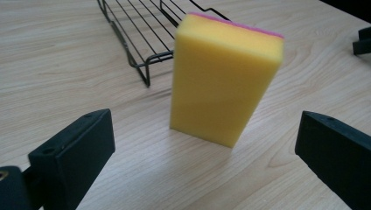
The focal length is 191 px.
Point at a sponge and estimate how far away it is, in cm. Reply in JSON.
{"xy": [225, 79], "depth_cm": 13.3}
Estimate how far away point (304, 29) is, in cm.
38.7
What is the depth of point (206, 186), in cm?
16.7
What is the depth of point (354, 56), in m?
0.338
